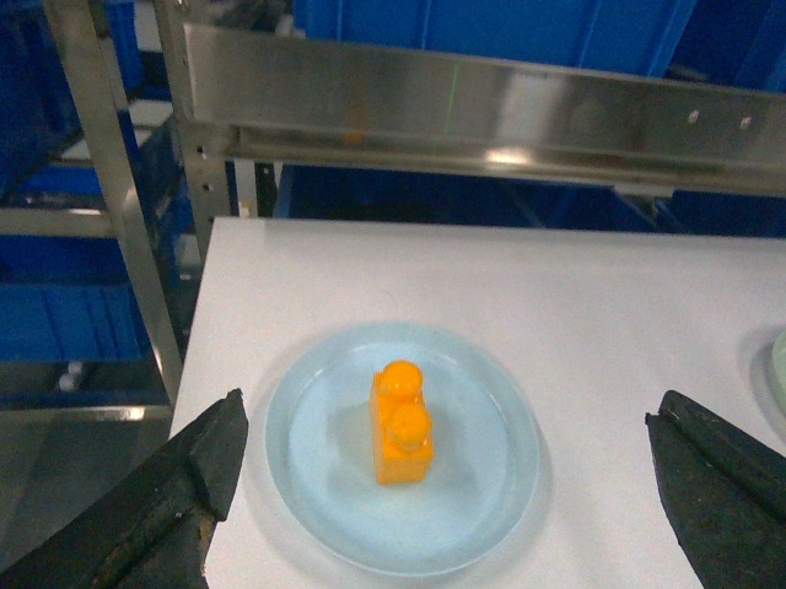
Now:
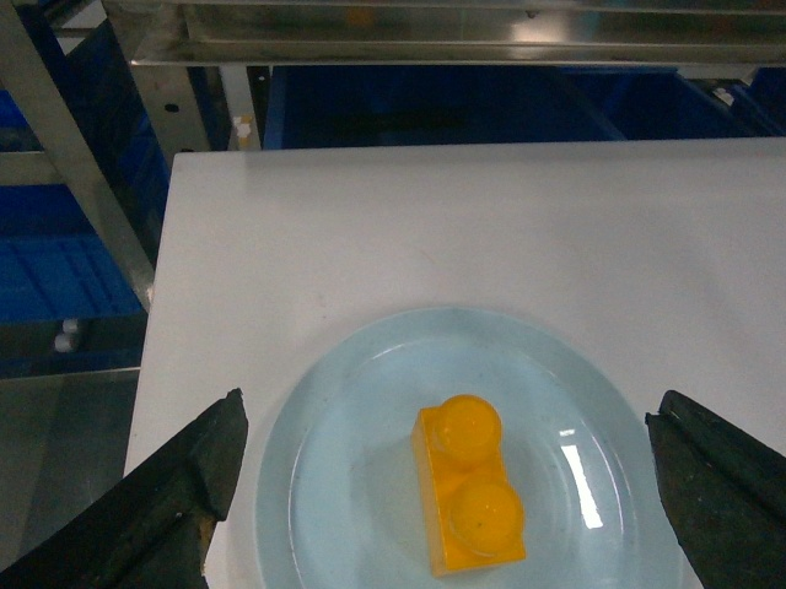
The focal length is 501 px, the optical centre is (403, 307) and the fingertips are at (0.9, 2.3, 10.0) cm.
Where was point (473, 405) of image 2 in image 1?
[406, 365]
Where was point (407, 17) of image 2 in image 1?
[391, 142]
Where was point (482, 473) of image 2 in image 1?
[408, 403]
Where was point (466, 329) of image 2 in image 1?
[412, 338]
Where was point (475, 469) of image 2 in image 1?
[404, 401]
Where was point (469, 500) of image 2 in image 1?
[399, 414]
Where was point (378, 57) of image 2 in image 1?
[371, 162]
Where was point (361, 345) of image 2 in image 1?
[339, 343]
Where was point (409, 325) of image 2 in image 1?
[373, 333]
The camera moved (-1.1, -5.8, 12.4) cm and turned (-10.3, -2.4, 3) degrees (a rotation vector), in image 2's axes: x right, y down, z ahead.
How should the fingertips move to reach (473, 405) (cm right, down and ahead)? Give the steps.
In image 1: (406, 365)
Lens distortion: small
With the camera's turn undone = (406, 365) rotated by (10.3, 2.4, -3) degrees = (428, 274)
Parallax in y = 274 - 405 = -131 px
Pixels from centre = 274 - 307 = -33 px
Depth = (focal length × move down - pixels from centre × move ahead) / parallax = (501 × (-5.8) - (-33) × 12.4) / (-131) = (-2905.8 - (-409.2)) / (-131) = -2496.6 / (-131) = 19.1 cm
Right of the camera = (x - centre x) × depth / focal length = (473 - 403) × 19.1 / 501 = 2.7 cm
Down from the camera = (y - centre y) × depth / focal length = (405 - 307) × 19.1 / 501 = 3.7 cm
Offset = (right, down, depth) - fingertips = (2.7, 3.7, 19.1) - (0.9, 2.3, 10.0) = (1.8, 1.4, 9.1) cm
Would the fingertips close on that exact spot? no
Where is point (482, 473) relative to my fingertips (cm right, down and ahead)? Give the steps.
In image 1: (408, 403)
Lens distortion: small
With the camera's turn undone = (408, 403) rotated by (10.3, 2.4, -3) degrees = (431, 311)
Parallax in y = 311 - 473 = -162 px
Pixels from centre = 311 - 307 = 4 px
Depth = (focal length × move down - pixels from centre × move ahead) / parallax = (501 × (-5.8) - 4 × 12.4) / (-162) = (-2905.8 - 49.6) / (-162) = -2955.4 / (-162) = 18.2 cm
Right of the camera = (x - centre x) × depth / focal length = (482 - 403) × 18.2 / 501 = 2.9 cm
Down from the camera = (y - centre y) × depth / focal length = (473 - 307) × 18.2 / 501 = 6.0 cm
Offset = (right, down, depth) - fingertips = (2.9, 6.0, 18.2) - (0.9, 2.3, 10.0) = (2.0, 3.7, 8.2) cm
Would the fingertips close on that exact spot? no
